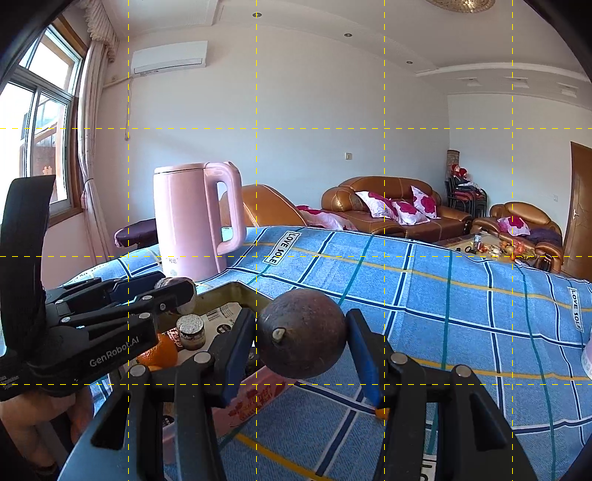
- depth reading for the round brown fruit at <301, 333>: 93 mm
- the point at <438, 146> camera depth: 3189 mm
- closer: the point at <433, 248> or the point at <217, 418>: the point at <217, 418>
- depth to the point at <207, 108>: 1781 mm
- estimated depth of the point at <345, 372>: 206 mm
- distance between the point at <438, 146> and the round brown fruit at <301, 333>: 4451 mm
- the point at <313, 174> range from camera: 2500 mm
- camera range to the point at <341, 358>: 223 mm
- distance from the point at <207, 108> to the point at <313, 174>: 1406 mm
